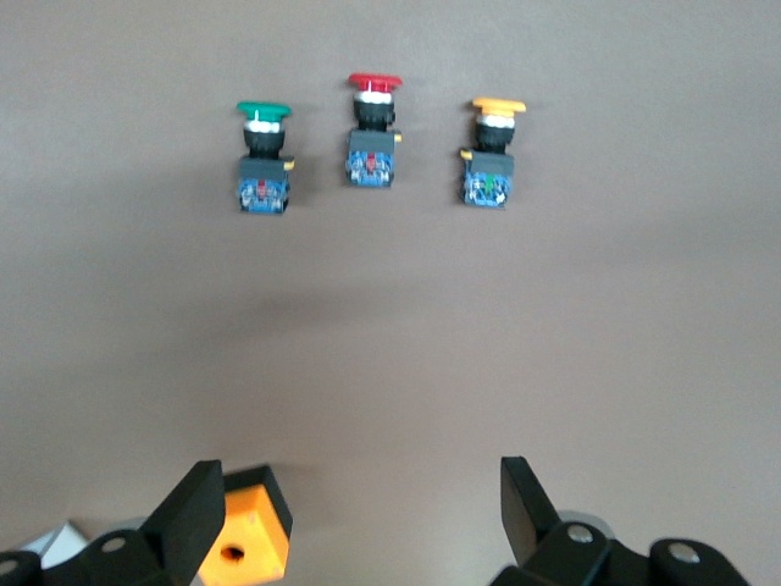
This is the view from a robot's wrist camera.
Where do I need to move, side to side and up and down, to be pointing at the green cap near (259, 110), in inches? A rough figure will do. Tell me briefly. Just 3 in to the left and 7 in up.
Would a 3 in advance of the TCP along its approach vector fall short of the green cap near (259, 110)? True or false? True.
